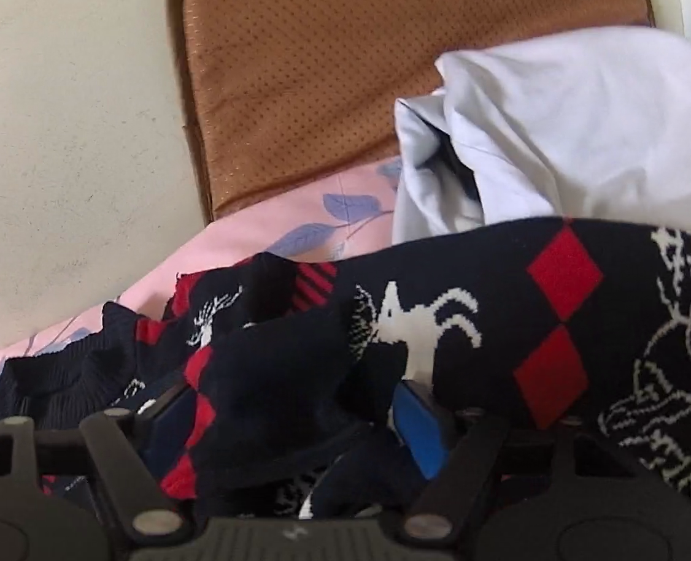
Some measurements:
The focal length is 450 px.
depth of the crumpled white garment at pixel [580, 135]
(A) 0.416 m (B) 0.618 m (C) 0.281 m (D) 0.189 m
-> (D) 0.189 m
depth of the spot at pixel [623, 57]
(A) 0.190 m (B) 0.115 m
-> (A) 0.190 m
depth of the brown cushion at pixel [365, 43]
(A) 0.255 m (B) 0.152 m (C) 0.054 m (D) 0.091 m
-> (A) 0.255 m
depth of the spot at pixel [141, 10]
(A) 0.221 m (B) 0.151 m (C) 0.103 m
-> (A) 0.221 m
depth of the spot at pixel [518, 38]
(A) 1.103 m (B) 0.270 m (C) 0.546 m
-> (B) 0.270 m
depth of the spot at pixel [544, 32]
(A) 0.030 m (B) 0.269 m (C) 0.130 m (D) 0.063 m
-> (B) 0.269 m
